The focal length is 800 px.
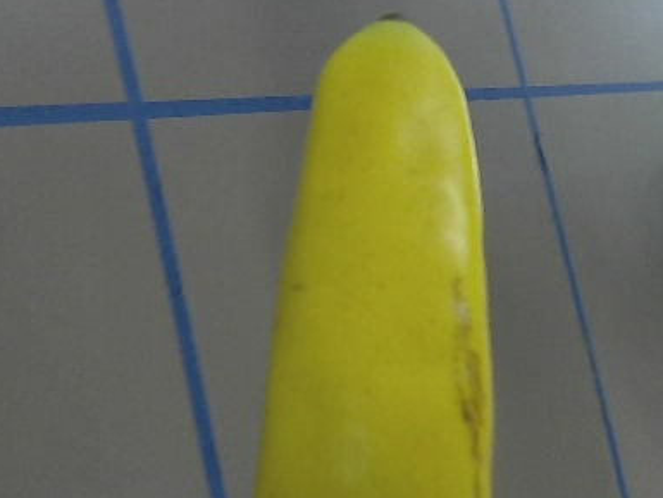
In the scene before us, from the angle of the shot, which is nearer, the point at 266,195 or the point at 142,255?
the point at 142,255

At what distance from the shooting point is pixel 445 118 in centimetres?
12.8

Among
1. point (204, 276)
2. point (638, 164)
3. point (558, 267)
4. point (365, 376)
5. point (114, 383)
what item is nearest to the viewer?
point (365, 376)

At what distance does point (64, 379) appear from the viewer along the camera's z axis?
0.367 metres

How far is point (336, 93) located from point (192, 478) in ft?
1.027

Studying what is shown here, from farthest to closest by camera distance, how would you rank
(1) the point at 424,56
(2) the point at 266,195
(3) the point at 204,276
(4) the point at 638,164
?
(4) the point at 638,164 > (2) the point at 266,195 > (3) the point at 204,276 > (1) the point at 424,56

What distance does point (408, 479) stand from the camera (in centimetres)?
10.4

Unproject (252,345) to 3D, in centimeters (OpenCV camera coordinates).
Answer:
(-4.3, 5.2, 43.5)

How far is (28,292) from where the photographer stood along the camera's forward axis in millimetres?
360

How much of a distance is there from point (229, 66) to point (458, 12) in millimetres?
222

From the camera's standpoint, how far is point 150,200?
40.5cm

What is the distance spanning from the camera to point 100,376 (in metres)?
0.378

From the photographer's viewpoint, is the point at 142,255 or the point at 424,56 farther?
the point at 142,255

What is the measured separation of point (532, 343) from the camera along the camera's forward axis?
1.948 feet

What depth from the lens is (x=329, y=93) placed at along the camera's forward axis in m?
0.134

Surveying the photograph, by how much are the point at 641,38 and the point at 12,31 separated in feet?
2.002

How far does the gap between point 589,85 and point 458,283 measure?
2.077 ft

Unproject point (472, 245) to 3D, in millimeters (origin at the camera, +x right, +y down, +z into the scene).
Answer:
(21, -1, 121)

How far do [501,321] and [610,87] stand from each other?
27.6 cm

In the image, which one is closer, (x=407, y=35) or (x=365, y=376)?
(x=365, y=376)

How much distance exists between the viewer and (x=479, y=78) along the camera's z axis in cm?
59.5

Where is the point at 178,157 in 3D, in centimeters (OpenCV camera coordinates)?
(-8.1, -4.8, 41.9)

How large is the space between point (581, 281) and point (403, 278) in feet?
1.856
